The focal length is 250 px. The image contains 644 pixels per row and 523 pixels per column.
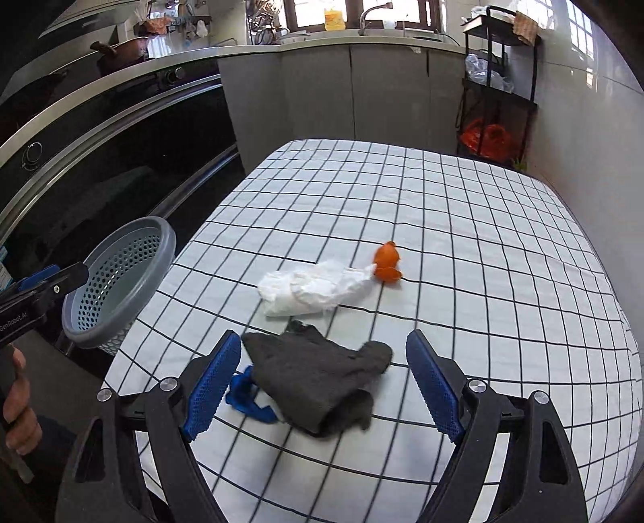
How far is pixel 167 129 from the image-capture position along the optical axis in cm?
49.9

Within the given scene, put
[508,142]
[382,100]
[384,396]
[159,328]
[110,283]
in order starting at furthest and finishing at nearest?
[382,100]
[508,142]
[110,283]
[159,328]
[384,396]

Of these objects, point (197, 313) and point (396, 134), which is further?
point (396, 134)

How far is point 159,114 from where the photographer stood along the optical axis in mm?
451

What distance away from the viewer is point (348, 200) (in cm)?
35.7

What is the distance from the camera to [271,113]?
0.97m

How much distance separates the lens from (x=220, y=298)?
0.26 meters

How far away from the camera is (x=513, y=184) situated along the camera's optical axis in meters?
0.38

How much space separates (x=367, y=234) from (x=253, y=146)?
34.07 inches

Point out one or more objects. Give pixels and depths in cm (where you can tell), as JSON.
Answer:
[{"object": "orange bag", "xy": [488, 139], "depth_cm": 62.7}, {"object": "white crumpled tissue", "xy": [310, 290], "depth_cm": 22.1}, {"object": "black shelf rack", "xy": [503, 95]}, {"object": "orange peel", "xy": [387, 262], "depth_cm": 24.3}, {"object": "blue scrap", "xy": [246, 396], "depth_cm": 17.6}, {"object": "dark grey cloth", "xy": [318, 378], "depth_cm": 15.3}]

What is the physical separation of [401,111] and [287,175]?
899 mm

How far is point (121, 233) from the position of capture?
0.37 m

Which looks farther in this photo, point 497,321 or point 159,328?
point 159,328

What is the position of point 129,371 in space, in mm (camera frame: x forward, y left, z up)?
(198, 217, -108)

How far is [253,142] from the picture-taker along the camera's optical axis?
3.002ft

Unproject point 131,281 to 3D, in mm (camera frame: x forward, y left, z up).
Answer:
(422, 418, -13)

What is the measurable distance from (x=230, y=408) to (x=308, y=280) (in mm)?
137

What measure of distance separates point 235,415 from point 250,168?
38.76 inches
